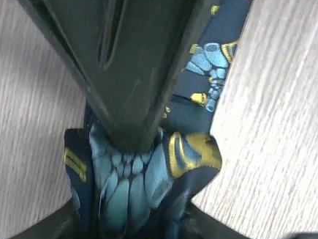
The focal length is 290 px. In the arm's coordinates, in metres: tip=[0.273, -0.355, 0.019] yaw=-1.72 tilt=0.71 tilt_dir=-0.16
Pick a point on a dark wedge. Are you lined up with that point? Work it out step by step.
Dark wedge: at (131, 75)
Spot straight below the gripper: (131, 192)
Offset right in the image ≈ 0.000 m
Offset up in the image ≈ 0.053 m
Image right, in the arm's axes = (cos(yaw), sin(yaw)) = (cos(-1.72), sin(-1.72)) = (-0.149, -0.989)
Image up, in the arm's axes = (-sin(yaw), cos(yaw)) = (0.989, -0.149)
Move = offset right * image right + offset up * image up = 0.000 * (-0.149, -0.989) + 0.053 * (0.989, -0.149) = (0.052, -0.008) m
Target = tip + move = (0.273, -0.355) + (0.052, -0.008) = (0.325, -0.363) m
Distance to move = sqrt(0.052^2 + (-0.008)^2) = 0.053 m
Lined up (within 0.02 m)? 0.053 >= 0.02, so no
